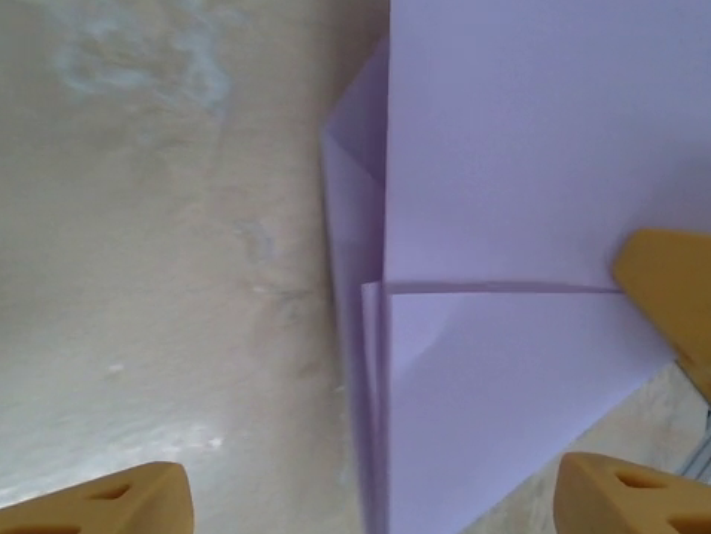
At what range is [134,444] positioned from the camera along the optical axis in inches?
5.54

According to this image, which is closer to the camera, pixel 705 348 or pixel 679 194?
pixel 705 348

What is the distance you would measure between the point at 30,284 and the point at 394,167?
3.25 inches

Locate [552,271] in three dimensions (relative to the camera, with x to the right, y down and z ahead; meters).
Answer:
(0.052, 0.001, 0.151)

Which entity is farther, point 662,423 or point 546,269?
point 662,423

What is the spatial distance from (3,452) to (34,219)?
4.9 cm

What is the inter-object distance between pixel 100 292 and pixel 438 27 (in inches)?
3.86

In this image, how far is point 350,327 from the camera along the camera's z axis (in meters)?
0.185

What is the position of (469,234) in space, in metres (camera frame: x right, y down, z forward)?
(0.028, -0.008, 0.143)

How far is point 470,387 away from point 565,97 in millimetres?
77

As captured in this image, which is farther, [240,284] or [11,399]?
[240,284]

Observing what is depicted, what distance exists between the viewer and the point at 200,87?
0.142m

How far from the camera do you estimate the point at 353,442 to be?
0.198 metres

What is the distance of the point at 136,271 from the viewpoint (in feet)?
0.445

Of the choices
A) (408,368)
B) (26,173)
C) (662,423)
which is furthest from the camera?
(662,423)

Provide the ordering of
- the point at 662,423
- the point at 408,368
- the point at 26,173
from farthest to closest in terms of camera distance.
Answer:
the point at 662,423 > the point at 408,368 > the point at 26,173

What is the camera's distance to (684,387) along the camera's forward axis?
514 millimetres

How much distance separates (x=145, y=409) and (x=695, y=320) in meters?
0.134

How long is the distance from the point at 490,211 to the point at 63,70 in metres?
0.100

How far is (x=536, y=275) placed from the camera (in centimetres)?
14.9

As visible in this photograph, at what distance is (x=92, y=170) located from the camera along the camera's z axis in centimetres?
12.6

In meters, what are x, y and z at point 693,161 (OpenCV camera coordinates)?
(0.095, -0.030, 0.160)

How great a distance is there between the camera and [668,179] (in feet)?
0.519
